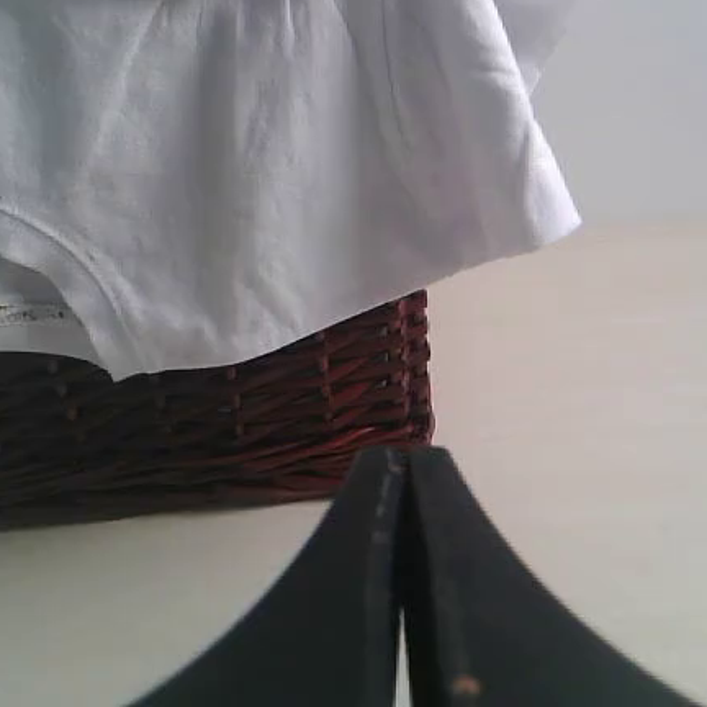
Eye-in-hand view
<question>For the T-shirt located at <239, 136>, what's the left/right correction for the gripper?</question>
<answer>left by 0.063 m</answer>
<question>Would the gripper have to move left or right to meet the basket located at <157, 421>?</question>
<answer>left</answer>
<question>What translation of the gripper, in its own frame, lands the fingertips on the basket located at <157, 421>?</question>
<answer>left by 0.118 m, then down by 0.131 m, then forward by 0.254 m</answer>
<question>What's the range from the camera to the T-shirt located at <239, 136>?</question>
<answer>approx. 0.323 m</answer>
